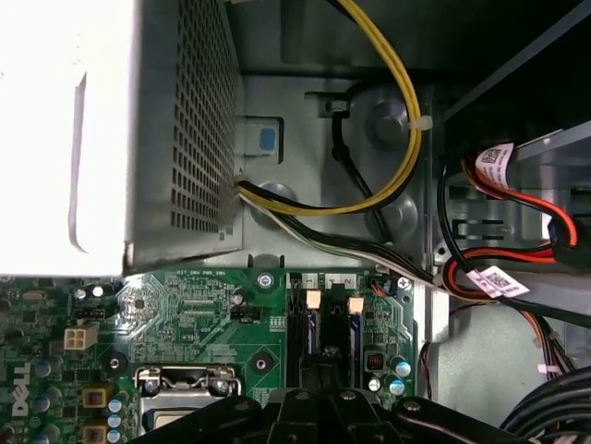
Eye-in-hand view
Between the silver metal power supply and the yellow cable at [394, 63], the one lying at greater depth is the yellow cable.
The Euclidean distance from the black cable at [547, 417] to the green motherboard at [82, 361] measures 21.1 cm.
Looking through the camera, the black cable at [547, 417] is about 14.0 cm away.
